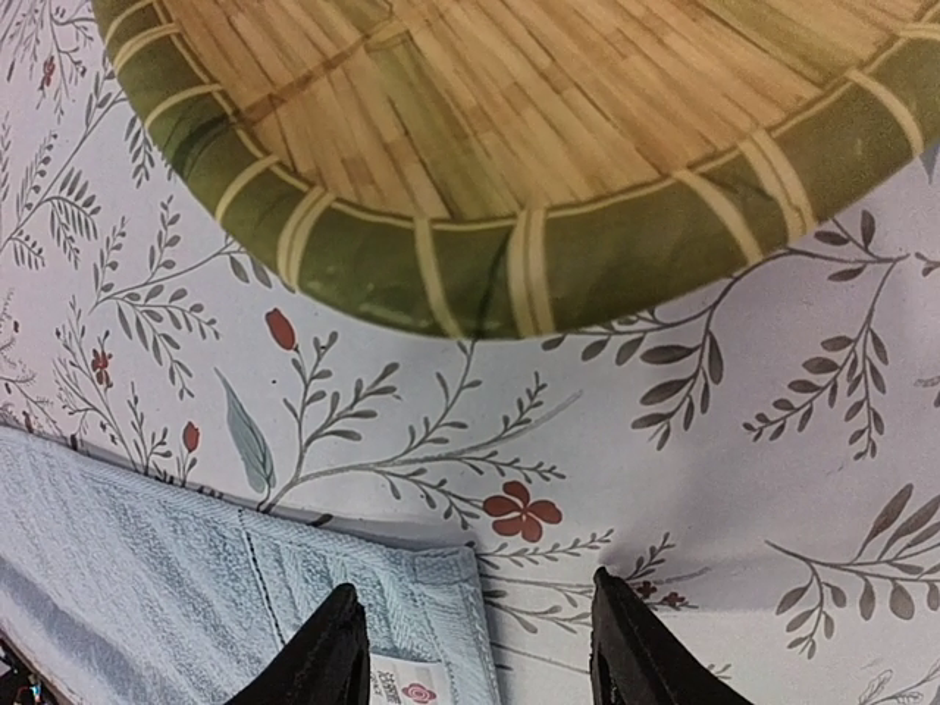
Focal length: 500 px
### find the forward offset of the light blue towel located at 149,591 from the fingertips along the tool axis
roughly 3.7 cm

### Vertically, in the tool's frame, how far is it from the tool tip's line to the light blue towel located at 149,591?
6.6 cm down

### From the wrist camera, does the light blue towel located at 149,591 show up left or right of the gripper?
left

